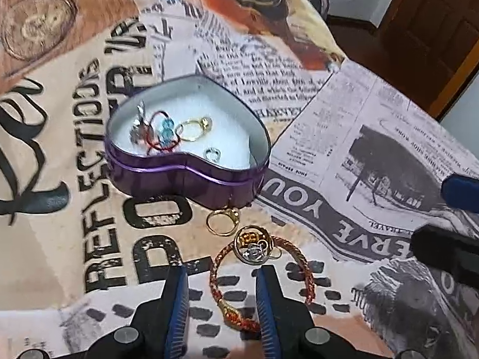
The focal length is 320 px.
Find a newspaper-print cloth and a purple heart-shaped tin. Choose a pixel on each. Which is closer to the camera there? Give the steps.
Newspaper-print cloth: at (17, 172), depth ≈ 20.3 cm
Purple heart-shaped tin: at (140, 166), depth ≈ 17.3 cm
Depths: 17.3 < 20.3
Answer: purple heart-shaped tin
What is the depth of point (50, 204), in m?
0.181
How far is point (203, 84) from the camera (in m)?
0.225
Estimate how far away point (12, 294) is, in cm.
14.5
